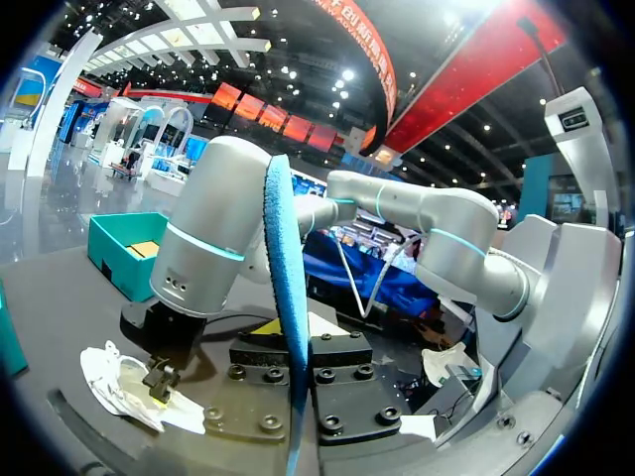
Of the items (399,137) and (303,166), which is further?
(303,166)

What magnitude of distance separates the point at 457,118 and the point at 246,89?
6.230 m

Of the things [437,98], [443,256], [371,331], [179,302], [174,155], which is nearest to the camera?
[179,302]

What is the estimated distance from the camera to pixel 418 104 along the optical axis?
139.54 inches

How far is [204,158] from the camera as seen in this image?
7.11 inches

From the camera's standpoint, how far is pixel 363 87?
13.296 ft

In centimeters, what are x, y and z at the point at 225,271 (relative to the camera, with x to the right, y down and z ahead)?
(-8.3, 3.3, 19.3)

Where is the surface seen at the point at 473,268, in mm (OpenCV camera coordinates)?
(260, 49, 259)

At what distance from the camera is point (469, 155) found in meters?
4.381

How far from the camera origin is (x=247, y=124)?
5.761m

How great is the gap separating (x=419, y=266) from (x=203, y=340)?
0.521m

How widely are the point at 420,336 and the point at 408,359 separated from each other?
96.6 cm

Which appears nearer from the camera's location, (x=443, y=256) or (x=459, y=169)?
(x=443, y=256)

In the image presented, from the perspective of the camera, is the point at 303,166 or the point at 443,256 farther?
the point at 303,166

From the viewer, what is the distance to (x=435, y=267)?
0.955ft

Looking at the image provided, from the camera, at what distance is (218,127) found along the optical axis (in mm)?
5591

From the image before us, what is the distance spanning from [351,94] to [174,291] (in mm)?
5908

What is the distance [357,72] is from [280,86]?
9.116ft

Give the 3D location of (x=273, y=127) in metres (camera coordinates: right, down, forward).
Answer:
(-1.178, -3.474, 5.933)

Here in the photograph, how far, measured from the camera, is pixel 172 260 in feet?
0.544

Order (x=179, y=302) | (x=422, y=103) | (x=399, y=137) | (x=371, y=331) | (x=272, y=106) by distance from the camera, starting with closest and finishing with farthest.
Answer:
(x=179, y=302), (x=371, y=331), (x=422, y=103), (x=399, y=137), (x=272, y=106)

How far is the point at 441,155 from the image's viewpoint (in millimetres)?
5322

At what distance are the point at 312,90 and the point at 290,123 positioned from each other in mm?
1319
